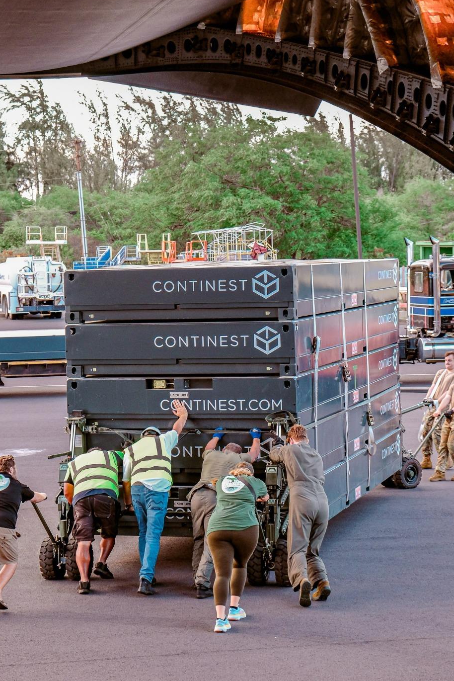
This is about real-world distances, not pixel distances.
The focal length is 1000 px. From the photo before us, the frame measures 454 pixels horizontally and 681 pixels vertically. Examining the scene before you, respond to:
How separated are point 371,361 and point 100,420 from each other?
3780 millimetres

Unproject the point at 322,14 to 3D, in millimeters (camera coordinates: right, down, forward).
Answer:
(2329, -7928, 24414)

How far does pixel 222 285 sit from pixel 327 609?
331cm

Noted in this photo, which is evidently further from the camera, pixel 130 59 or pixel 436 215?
pixel 436 215

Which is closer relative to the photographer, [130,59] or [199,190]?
[130,59]

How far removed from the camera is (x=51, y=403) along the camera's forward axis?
76.3 feet

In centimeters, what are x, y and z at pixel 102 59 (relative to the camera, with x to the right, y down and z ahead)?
(-371, -833, 2987)

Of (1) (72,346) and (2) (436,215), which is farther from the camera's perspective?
(2) (436,215)

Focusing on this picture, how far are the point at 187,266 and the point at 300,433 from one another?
2.13 metres

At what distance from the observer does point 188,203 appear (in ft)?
203

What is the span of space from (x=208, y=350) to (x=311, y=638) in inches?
129

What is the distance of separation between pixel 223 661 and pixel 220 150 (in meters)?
51.6

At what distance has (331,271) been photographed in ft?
36.0

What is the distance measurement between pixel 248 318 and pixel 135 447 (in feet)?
5.58

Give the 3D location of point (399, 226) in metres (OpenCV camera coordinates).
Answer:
(11.41, -7.55, 66.21)

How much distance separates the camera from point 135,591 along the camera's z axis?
944 cm

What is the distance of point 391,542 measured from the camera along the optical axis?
36.0ft

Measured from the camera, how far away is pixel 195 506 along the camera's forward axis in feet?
30.7

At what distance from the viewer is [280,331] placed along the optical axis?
388 inches

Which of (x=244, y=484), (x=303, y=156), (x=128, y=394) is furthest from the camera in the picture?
(x=303, y=156)

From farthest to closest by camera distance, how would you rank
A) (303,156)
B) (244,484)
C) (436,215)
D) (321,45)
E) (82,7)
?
(436,215), (303,156), (321,45), (82,7), (244,484)

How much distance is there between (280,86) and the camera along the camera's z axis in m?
29.3

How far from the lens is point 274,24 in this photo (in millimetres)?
26401
